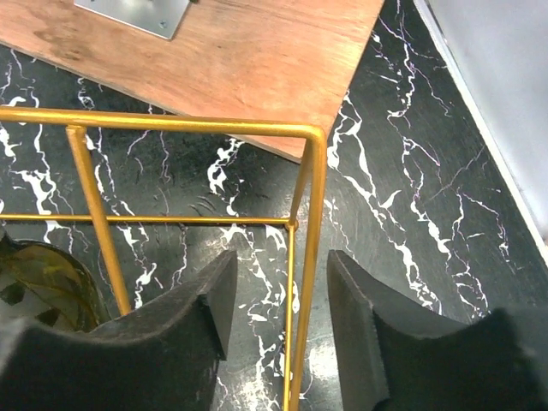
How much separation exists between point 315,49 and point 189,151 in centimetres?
15.0

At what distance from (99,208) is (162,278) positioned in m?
0.187

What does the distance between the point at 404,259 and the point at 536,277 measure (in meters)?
0.117

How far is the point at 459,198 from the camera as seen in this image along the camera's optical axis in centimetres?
32.9

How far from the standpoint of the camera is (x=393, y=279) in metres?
0.316

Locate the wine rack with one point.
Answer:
[137,120]

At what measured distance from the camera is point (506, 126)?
353mm

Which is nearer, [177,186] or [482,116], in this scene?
[177,186]

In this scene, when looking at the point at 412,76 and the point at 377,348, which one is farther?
the point at 412,76

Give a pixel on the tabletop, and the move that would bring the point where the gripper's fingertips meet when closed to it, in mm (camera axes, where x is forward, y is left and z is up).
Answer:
(402, 197), offset (181, -119, 26)

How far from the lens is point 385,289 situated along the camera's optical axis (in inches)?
3.86

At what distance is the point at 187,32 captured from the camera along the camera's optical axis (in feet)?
1.148

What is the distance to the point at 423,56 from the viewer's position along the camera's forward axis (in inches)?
14.06

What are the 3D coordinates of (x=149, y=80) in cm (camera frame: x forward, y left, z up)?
(34.1, 11.3, 11.4)

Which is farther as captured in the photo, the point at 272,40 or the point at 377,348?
the point at 272,40

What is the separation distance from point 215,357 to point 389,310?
5.0cm

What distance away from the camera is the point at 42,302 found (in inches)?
5.83

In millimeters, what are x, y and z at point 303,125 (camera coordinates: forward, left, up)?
(123, -10, 26)

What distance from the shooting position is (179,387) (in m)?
0.068
